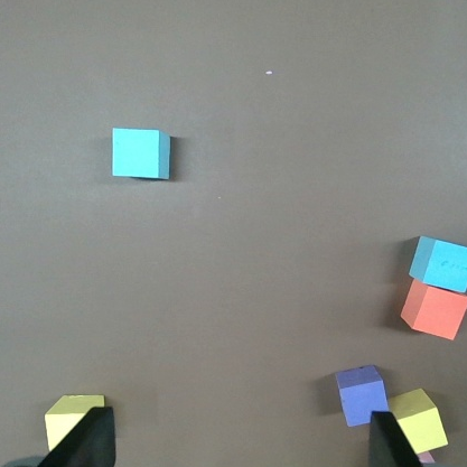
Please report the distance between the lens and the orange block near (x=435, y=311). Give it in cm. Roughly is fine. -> 58
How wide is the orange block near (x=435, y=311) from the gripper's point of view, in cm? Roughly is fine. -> 8
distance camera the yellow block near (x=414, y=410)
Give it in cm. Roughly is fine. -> 61
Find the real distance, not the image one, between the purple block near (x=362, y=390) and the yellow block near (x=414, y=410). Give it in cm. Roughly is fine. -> 8
